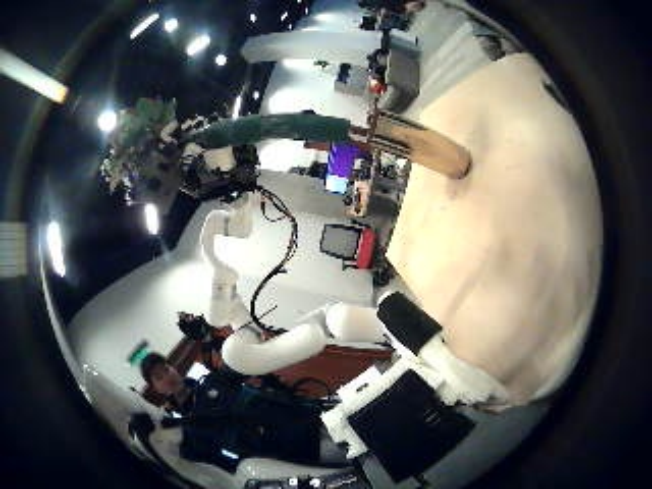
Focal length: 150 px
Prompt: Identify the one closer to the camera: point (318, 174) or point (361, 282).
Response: Point (361, 282)

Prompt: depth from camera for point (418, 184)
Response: 21.4 inches

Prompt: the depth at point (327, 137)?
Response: 6.6 inches

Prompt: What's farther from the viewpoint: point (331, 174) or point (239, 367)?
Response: Point (331, 174)

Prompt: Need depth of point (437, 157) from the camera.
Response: 11.4 inches

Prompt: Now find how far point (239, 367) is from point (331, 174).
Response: 82.0 inches

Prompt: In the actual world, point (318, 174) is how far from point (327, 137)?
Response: 129.5 inches

